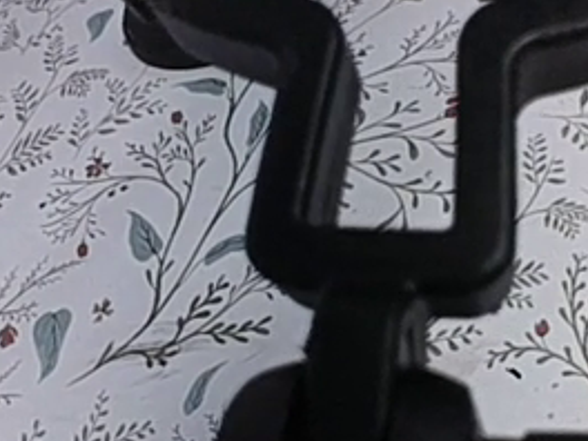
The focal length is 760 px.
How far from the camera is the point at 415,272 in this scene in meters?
0.055

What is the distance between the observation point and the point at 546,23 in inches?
2.46

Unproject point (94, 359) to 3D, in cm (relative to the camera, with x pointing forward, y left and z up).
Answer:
(30.2, 8.3, -5.6)

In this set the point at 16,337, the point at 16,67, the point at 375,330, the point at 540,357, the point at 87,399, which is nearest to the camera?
the point at 375,330

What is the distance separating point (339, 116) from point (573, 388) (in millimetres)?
207

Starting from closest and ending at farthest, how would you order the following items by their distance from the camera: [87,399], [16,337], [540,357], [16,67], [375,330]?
1. [375,330]
2. [540,357]
3. [87,399]
4. [16,337]
5. [16,67]

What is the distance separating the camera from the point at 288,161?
6.4 cm

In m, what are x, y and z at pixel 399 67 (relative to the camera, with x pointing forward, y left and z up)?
(0.362, -0.050, 0.074)

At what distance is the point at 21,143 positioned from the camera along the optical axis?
40.6 cm

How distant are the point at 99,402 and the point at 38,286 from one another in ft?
0.242

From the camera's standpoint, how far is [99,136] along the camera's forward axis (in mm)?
389

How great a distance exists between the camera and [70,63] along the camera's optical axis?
441mm

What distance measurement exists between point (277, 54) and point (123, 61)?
14.80 inches

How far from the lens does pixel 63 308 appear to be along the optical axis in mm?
324

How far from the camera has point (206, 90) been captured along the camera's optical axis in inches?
15.29

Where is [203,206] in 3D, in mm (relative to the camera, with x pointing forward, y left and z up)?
(338, 40, 6)

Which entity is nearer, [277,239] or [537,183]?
[277,239]

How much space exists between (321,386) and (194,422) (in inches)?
9.19

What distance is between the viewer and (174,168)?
14.12 inches

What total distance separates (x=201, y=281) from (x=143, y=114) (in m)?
0.119

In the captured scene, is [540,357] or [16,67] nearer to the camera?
[540,357]

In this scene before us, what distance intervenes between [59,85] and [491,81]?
404 mm
